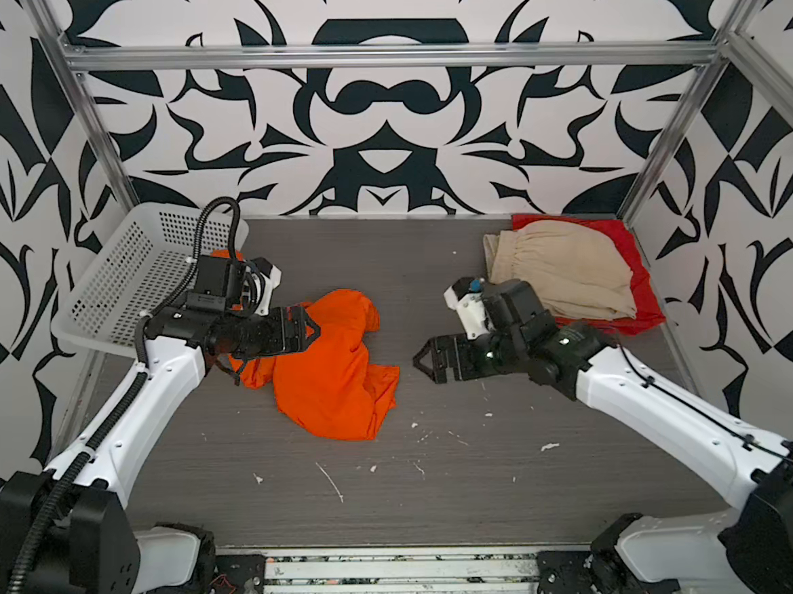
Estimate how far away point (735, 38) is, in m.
0.905
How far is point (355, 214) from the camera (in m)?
1.289
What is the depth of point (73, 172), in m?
1.026
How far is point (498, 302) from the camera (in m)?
0.649
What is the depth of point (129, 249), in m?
1.094
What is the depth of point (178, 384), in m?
0.537
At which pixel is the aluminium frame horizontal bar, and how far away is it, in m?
(570, 47), 0.974 m
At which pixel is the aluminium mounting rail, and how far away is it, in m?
(488, 574), 0.767 m
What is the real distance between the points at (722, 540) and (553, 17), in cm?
84.2
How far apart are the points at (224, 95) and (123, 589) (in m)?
0.866
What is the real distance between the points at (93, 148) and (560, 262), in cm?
101.0
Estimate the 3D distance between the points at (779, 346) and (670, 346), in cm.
23.1
